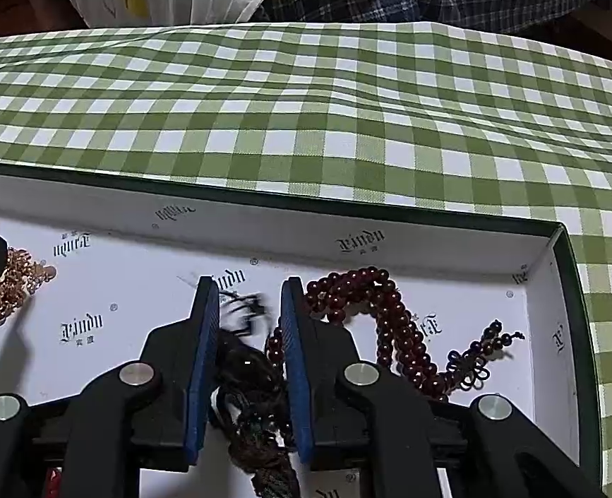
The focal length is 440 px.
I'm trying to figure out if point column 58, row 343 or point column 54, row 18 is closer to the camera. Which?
point column 58, row 343
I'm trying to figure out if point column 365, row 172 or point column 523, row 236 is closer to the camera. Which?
point column 523, row 236
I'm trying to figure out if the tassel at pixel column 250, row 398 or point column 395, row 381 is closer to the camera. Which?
point column 395, row 381
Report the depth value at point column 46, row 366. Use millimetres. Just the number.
144
